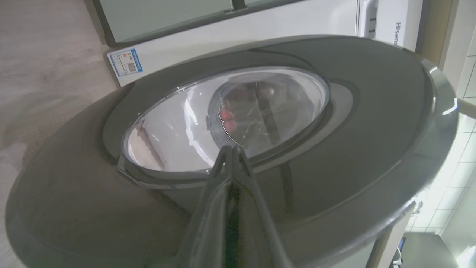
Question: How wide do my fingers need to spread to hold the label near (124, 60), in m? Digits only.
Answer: 0.071

